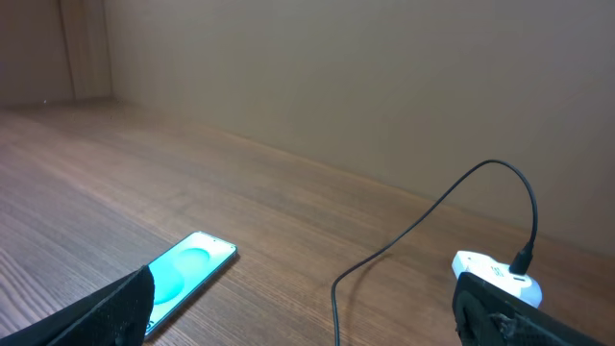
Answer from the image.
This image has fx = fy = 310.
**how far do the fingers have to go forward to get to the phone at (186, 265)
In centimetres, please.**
About 19.8cm along the axis.

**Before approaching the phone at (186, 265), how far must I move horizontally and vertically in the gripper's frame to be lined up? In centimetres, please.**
Shift 13.2cm left and 16.7cm down.

